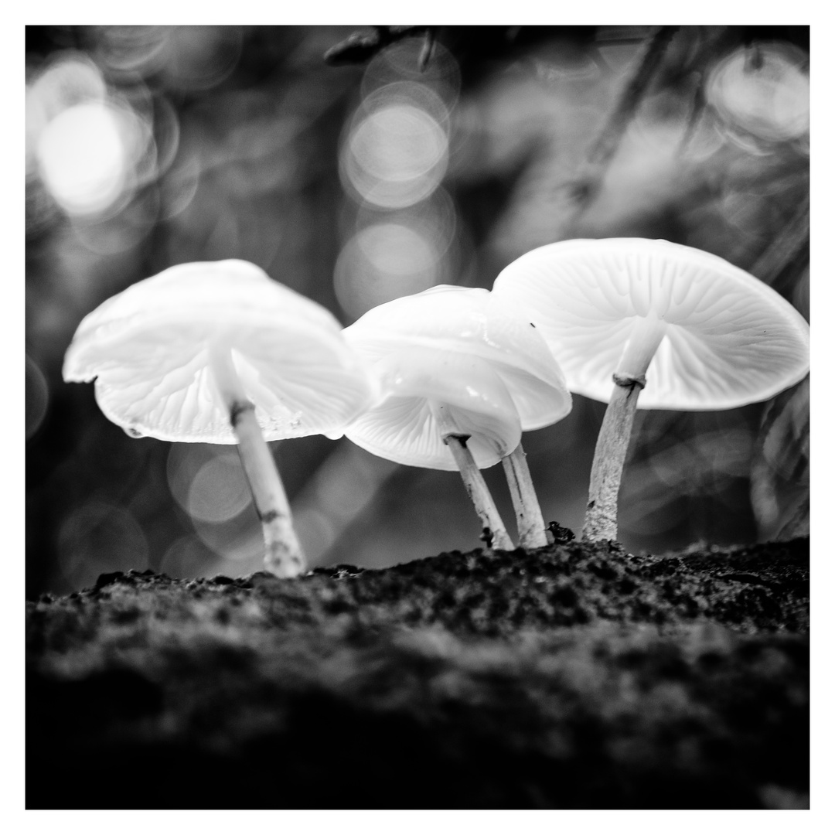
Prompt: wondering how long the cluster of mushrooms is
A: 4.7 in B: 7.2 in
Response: A: 4.7 in

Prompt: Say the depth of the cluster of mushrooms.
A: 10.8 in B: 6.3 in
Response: B: 6.3 in

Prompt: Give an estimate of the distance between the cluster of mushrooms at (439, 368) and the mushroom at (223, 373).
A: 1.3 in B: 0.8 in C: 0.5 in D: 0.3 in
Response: A: 1.3 in

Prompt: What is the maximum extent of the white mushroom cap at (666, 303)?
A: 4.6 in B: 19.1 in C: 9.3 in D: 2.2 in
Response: D: 2.2 in

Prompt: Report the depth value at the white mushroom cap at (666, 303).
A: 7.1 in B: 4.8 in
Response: A: 7.1 in

